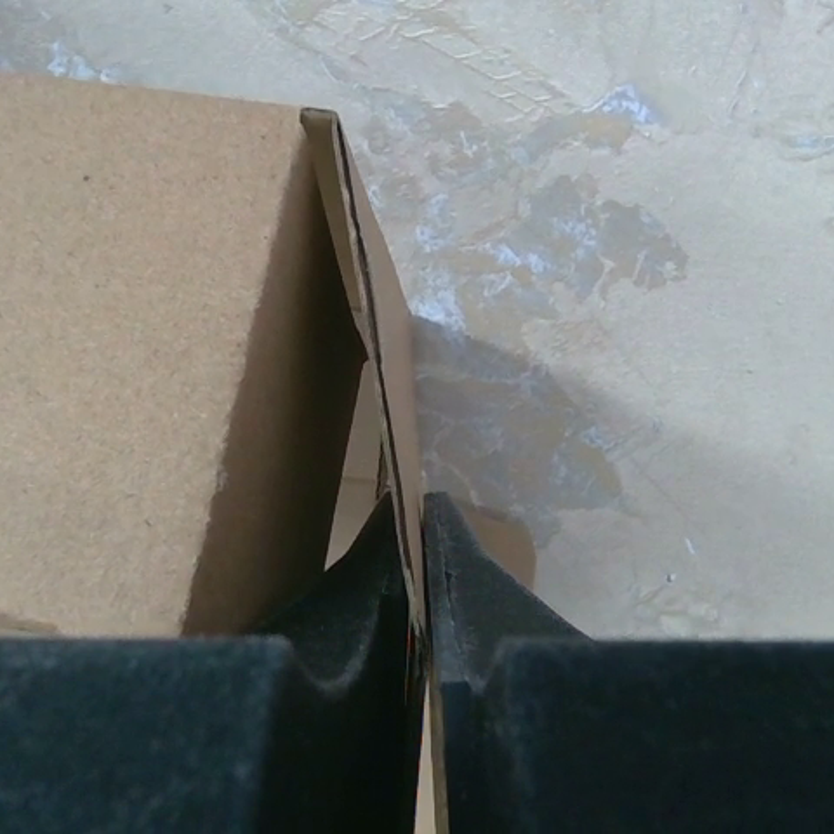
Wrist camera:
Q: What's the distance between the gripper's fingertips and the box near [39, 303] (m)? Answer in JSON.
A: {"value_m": 0.082}
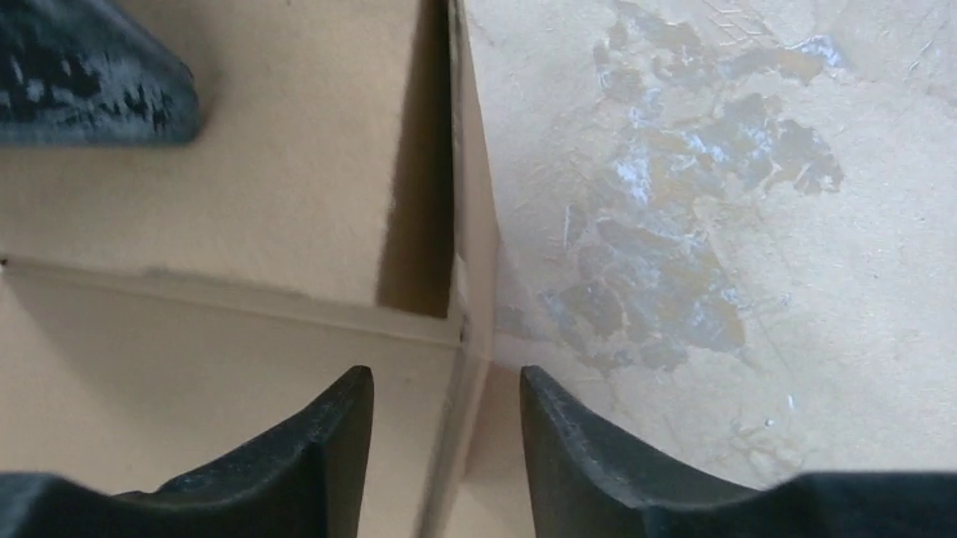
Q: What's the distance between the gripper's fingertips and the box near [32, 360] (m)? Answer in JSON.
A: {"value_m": 0.261}
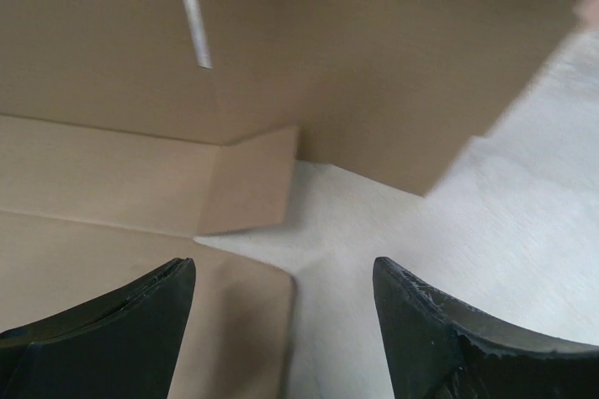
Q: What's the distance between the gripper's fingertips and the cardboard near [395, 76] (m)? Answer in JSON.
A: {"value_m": 0.090}
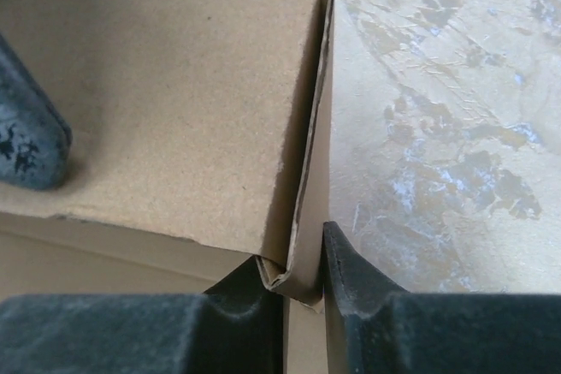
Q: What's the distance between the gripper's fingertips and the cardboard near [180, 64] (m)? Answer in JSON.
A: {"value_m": 0.088}
